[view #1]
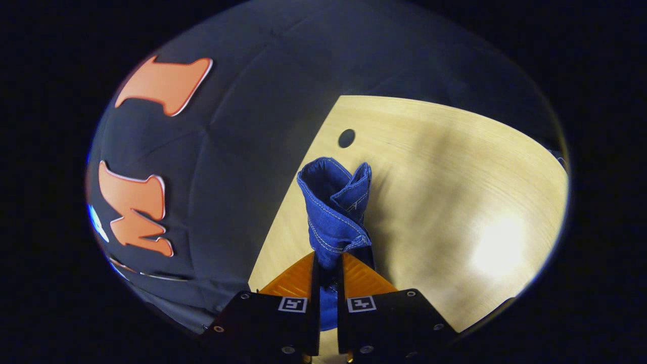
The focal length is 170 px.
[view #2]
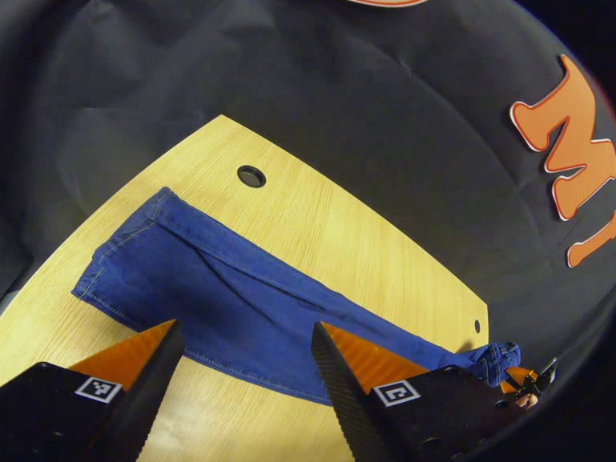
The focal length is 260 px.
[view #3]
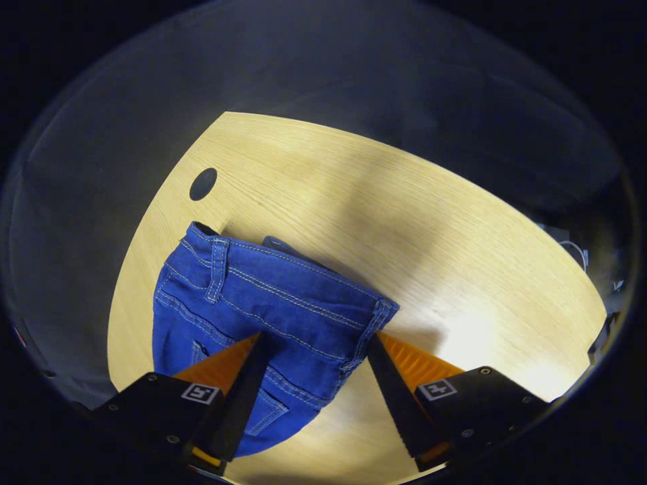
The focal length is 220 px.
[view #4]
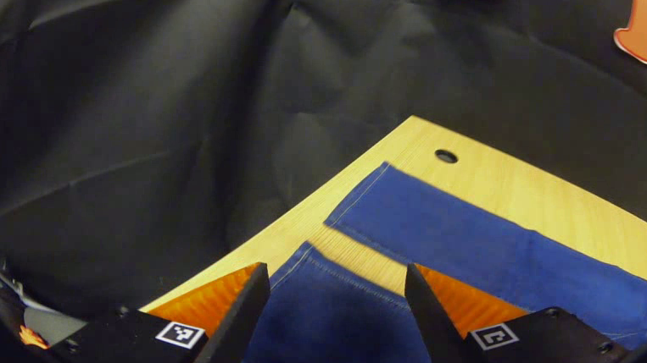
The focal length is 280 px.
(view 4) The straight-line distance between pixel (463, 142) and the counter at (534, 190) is 29 cm.
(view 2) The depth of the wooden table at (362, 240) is 50 cm.
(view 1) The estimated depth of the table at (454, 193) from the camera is 17 cm.
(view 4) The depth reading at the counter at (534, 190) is 58 cm.
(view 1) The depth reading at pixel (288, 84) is 33 cm.
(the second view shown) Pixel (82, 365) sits 6 cm from the camera.
